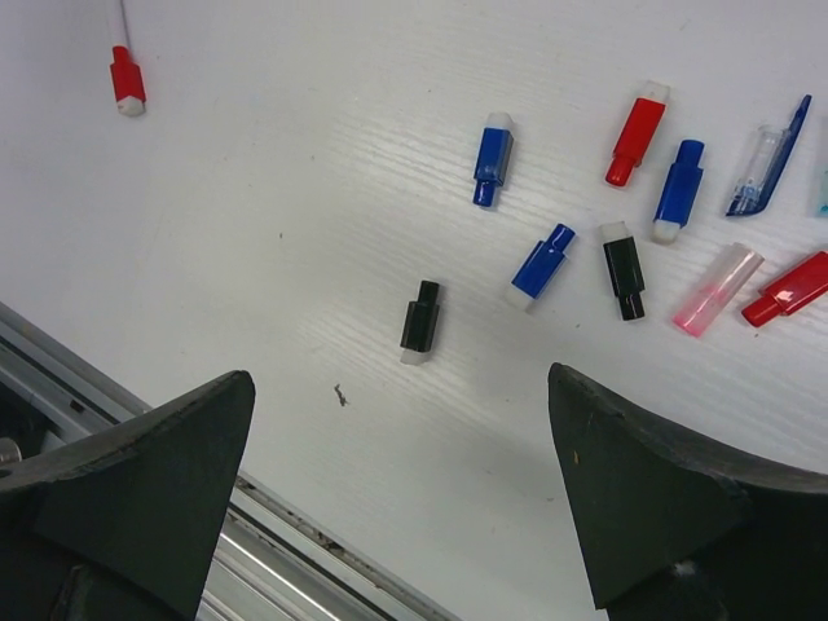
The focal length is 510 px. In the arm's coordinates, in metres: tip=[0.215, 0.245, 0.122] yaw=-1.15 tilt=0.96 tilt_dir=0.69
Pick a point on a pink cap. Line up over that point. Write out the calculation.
Pink cap: pixel (734, 265)
Going straight down, the gripper lands at: (480, 362)
Offset right in the picture ≈ 0.104 m
Offset up in the picture ≈ 0.038 m
Picture right, in the arm's axes = (cos(yaw), sin(yaw)) = (cos(-1.15), sin(-1.15)) = (0.408, -0.913)
Picture up, in the arm's axes = (-sin(yaw), cos(yaw)) = (0.913, 0.408)
Move = offset right * picture right + offset up * picture up = 0.104 * (0.408, -0.913) + 0.038 * (0.913, 0.408) = (0.077, -0.079) m
New position = tip + move = (0.215, 0.245) + (0.077, -0.079) = (0.292, 0.166) m
Length of the move = sqrt(0.077^2 + (-0.079)^2) = 0.110 m
Lined up already (within 0.02 m)? 0.110 >= 0.02, so no
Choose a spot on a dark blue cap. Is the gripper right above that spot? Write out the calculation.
Dark blue cap: pixel (547, 255)
Going straight down, the gripper lands at: (480, 362)
Offset right in the picture ≈ 0.034 m
Offset up in the picture ≈ 0.046 m
Picture right, in the arm's axes = (cos(yaw), sin(yaw)) = (cos(-1.15), sin(-1.15)) = (0.408, -0.913)
Picture up, in the arm's axes = (-sin(yaw), cos(yaw)) = (0.913, 0.408)
Move = offset right * picture right + offset up * picture up = 0.034 * (0.408, -0.913) + 0.046 * (0.913, 0.408) = (0.056, -0.012) m
New position = tip + move = (0.215, 0.245) + (0.056, -0.012) = (0.271, 0.233) m
Length of the move = sqrt(0.056^2 + (-0.012)^2) = 0.057 m
Lined up (within 0.02 m)? 0.057 >= 0.02, so no
